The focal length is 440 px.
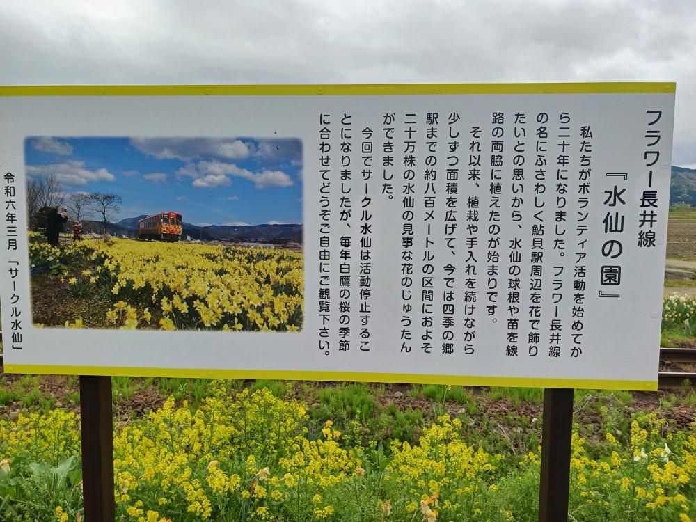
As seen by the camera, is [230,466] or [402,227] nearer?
[402,227]

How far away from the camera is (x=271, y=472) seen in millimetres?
3555

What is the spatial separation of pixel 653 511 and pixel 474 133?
2.79 m

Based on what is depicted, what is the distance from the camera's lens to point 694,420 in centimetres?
449

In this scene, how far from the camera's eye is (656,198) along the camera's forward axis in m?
2.51

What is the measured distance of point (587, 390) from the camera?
5.09 meters

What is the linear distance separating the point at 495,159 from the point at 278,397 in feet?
11.2

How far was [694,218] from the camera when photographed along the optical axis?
14.4 metres

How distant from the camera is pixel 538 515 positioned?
2.93 metres

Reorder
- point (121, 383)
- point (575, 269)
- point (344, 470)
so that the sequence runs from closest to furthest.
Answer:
point (575, 269) < point (344, 470) < point (121, 383)

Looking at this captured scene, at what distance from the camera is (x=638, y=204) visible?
2521 millimetres

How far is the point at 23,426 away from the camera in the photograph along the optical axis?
174 inches

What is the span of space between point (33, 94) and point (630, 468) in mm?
5064

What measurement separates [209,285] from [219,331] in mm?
295

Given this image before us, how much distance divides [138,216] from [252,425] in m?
2.20

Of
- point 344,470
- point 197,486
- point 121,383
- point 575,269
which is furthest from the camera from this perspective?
point 121,383

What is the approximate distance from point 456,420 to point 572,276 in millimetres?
1623

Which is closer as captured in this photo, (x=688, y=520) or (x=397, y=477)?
(x=688, y=520)

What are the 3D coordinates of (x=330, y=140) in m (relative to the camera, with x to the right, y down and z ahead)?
(-0.10, -0.72, 2.63)

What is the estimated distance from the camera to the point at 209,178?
2764 mm

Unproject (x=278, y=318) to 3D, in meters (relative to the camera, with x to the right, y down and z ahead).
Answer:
(-0.43, 0.36, 2.72)

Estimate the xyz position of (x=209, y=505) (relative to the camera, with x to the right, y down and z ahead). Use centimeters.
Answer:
(-94, 167, 299)

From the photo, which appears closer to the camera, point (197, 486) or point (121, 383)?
point (197, 486)
